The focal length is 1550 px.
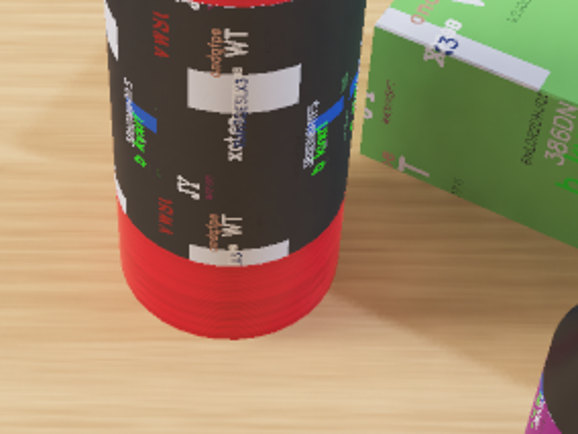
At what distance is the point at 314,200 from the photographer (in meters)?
0.477

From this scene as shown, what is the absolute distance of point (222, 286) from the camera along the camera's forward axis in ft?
1.619

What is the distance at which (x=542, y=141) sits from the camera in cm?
51.8

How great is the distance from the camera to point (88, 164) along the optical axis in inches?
22.14

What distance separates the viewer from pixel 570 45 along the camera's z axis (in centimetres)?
51.7

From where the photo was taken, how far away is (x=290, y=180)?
0.460m

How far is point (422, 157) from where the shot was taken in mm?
554

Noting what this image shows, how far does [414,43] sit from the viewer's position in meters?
0.517

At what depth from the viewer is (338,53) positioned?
43.3 centimetres
